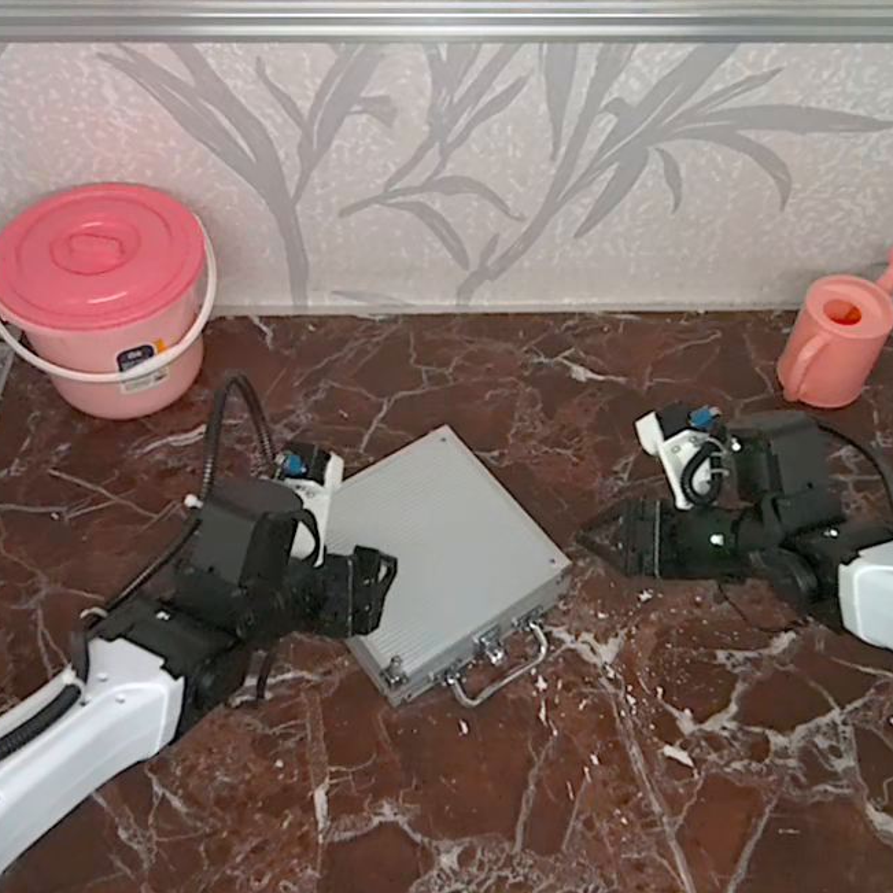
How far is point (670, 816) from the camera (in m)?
0.857
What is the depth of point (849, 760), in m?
0.886
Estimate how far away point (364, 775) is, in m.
0.878
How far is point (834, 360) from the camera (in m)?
1.084
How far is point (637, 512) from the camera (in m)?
0.813
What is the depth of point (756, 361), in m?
1.191
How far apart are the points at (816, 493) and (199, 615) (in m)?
0.441
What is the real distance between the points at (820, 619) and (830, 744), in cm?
28.1
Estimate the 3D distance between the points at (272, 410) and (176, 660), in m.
0.562
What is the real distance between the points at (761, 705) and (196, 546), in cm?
55.7
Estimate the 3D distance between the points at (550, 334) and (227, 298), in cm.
40.5
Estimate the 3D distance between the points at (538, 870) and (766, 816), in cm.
20.1
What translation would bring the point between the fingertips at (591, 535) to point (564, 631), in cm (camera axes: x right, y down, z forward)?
-1.4, 10.2, 7.2
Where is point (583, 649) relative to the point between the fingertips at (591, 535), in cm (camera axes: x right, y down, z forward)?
0.2, 11.6, 6.0
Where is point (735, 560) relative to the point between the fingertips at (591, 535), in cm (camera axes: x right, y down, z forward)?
9.0, 0.3, -12.4
